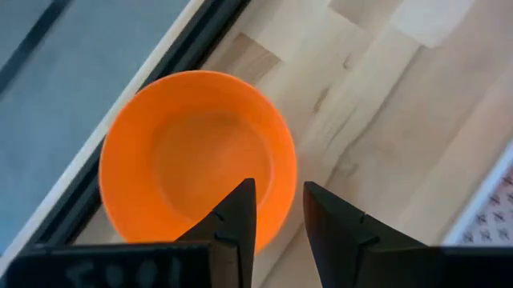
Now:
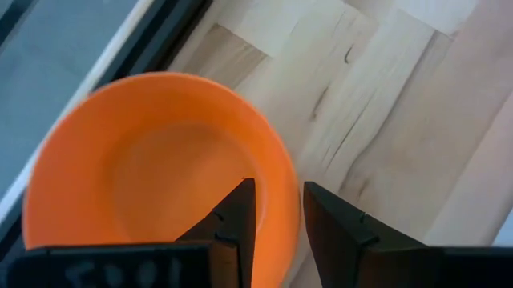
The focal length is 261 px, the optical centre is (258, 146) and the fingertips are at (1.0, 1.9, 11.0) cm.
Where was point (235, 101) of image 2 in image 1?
[254, 95]
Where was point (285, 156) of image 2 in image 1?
[291, 141]
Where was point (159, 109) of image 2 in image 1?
[195, 99]
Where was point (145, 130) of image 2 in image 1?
[182, 115]
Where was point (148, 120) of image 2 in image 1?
[185, 107]
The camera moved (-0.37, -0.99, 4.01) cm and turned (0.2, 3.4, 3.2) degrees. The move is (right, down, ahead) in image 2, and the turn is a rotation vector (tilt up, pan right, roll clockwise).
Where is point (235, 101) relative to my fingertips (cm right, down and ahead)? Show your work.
In image 1: (254, 95)
Lens distortion: small
Without the rotation = (254, 95) rotated by (-0.2, -3.4, -3.2) degrees = (236, 97)
Parallax in y = 97 - 101 = -4 px, too small to triangulate
Depth by eye ≈ 12.3 cm
Right of the camera = (x - centre x) × depth / focal length = (235 - 258) × 12.3 / 261 = -1.1 cm
Down from the camera = (y - centre y) × depth / focal length = (101 - 146) × 12.3 / 261 = -2.1 cm
From the fingertips = (right, down, depth) - fingertips = (-1.1, -2.1, 12.3) - (1.0, 1.9, 11.0) = (-2.1, -4.0, 1.3) cm
Between the fingers? no
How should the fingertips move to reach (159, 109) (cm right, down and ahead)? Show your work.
In image 1: (195, 99)
Lens distortion: small
Without the rotation = (195, 99) rotated by (-0.2, -3.4, -3.2) degrees = (176, 103)
Parallax in x = 176 - 159 = 17 px
Pixels from centre = 176 - 258 = -82 px
Depth = (focal length × move right - pixels from centre × move ahead) / parallax = (261 × (-0.37) - (-82) × 4.01) / 17 = (-96.57 - (-328.82)) / 17 = 232.25 / 17 = 13.7 cm
Right of the camera = (x - centre x) × depth / focal length = (159 - 258) × 13.7 / 261 = -5.2 cm
Down from the camera = (y - centre y) × depth / focal length = (109 - 146) × 13.7 / 261 = -1.9 cm
From the fingertips = (right, down, depth) - fingertips = (-5.2, -1.9, 13.7) - (1.0, 1.9, 11.0) = (-6.2, -3.8, 2.7) cm
Between the fingers? no
